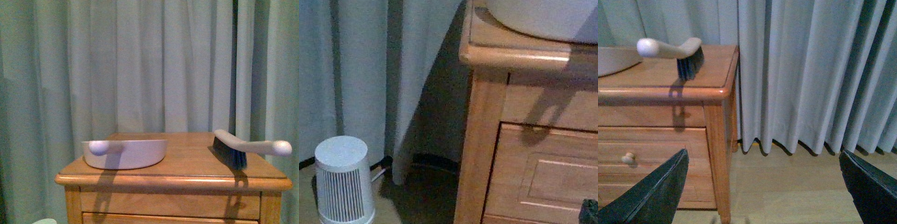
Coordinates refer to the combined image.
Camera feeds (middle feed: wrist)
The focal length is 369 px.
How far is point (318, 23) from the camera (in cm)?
79.0
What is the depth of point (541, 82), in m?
0.406
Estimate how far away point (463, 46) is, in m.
0.417
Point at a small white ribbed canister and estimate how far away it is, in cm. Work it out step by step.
Position in the image: (345, 186)
Opposite edges: (317, 188), (370, 182)
Apparent size = √((370 − 317)² + (188 − 182)²) = 53 px
True size ≈ 11.9 cm
Depth = focal length × true size / apparent size = 369 × 11.9 / 53 = 82.9 cm
